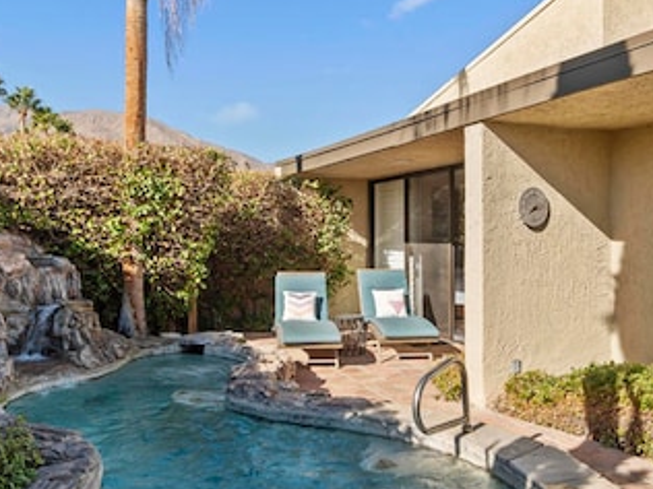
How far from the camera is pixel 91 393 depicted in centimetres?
927

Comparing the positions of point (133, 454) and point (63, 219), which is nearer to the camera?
point (133, 454)

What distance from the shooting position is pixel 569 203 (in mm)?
8239

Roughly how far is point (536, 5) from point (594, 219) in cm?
537

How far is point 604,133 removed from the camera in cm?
851

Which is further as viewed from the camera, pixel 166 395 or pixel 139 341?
pixel 139 341

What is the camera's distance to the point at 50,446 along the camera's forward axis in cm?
601

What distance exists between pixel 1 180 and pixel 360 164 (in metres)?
6.72

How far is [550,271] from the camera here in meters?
8.11

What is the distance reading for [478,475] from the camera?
19.3 feet

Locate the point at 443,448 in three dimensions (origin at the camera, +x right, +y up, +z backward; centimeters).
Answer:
(119, -208, -644)

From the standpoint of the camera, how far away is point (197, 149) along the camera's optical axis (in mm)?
13453

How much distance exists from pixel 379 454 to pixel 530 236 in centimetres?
331

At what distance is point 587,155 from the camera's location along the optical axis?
841 centimetres

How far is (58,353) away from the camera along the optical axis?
10799 millimetres

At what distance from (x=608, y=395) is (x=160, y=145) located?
31.9 feet

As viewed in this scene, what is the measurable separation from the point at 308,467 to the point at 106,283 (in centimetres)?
783

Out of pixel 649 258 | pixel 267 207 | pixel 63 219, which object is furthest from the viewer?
pixel 267 207

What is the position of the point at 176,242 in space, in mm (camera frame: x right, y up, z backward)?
(-2953, 30, -12666)

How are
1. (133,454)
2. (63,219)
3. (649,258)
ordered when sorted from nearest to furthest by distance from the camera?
(133,454)
(649,258)
(63,219)

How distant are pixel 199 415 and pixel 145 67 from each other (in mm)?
7680

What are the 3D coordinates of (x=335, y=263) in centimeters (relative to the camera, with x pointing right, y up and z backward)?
(22, -45, -1509)
